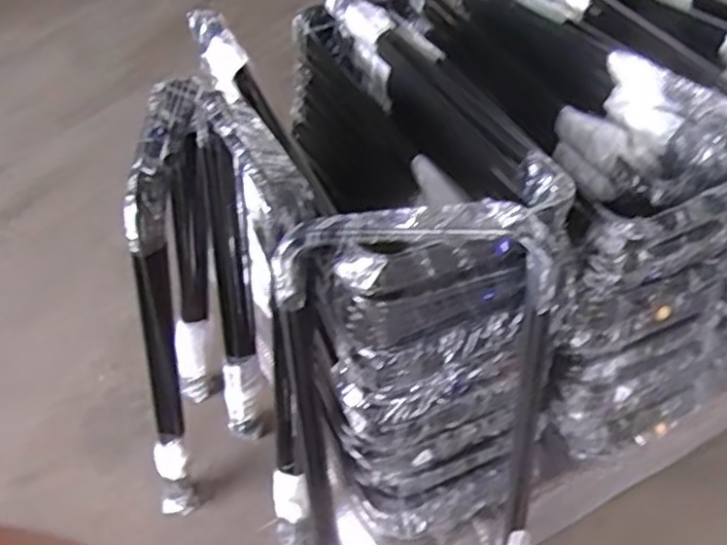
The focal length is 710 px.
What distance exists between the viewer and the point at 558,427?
4.519 feet

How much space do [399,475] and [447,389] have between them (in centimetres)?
26.8

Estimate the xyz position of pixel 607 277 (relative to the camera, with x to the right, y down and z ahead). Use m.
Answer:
(0.387, 0.008, 1.125)

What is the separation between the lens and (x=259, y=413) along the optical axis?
1.618m

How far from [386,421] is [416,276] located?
300 millimetres

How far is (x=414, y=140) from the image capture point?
1498mm

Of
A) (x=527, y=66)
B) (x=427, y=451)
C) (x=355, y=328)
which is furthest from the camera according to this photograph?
(x=527, y=66)

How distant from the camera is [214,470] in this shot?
5.365ft

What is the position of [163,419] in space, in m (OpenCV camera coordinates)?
(-0.369, 0.272, 1.314)

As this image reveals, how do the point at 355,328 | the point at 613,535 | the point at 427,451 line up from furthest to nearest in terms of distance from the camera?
the point at 613,535
the point at 427,451
the point at 355,328

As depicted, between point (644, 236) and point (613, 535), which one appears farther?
point (613, 535)

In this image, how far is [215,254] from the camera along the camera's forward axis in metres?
1.414

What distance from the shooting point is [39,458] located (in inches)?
66.92

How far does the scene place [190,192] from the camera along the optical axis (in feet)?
4.380

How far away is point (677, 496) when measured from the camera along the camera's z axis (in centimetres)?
149.2

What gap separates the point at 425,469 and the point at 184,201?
2.190 feet

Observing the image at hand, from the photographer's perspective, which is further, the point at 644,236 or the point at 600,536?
the point at 600,536

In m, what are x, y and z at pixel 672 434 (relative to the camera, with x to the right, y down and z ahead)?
(0.645, 0.338, 1.486)

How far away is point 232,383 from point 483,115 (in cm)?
77.3

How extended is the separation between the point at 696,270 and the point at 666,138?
0.758ft

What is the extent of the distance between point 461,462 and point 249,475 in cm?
54.6

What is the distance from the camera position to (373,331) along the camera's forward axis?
986 mm
